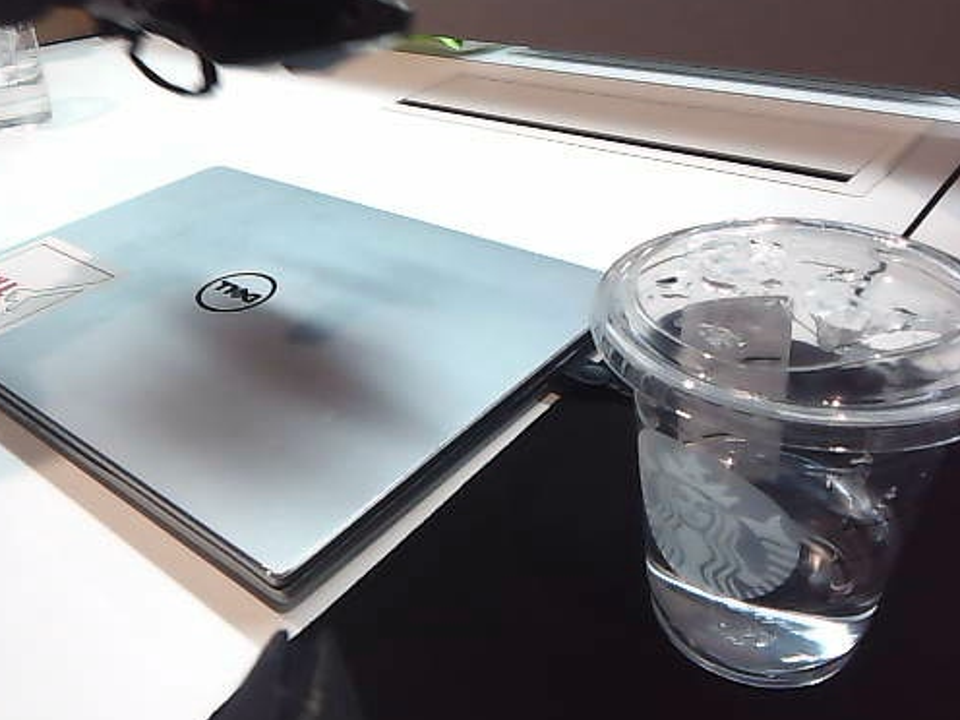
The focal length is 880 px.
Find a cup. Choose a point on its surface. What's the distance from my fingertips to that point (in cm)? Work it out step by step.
Where the fingertips would meet: pixel (306, 668), depth ≈ 9.6 cm
Cup: pixel (806, 362), depth ≈ 20.5 cm
Ahead = object depth - fingertip depth = 20.5 - 9.6 = 10.9 cm
Right of the fingertips ≈ 10.6 cm
Down from the fingertips ≈ -2.9 cm
Total distance = √(ahead² + right² + down²) = √(10.9² + 10.6² + (-2.9)²) = 15.5 cm
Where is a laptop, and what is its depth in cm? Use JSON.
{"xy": [268, 359], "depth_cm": 38.7}
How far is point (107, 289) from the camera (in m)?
0.460
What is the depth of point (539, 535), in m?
0.296
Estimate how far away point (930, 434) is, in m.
0.193
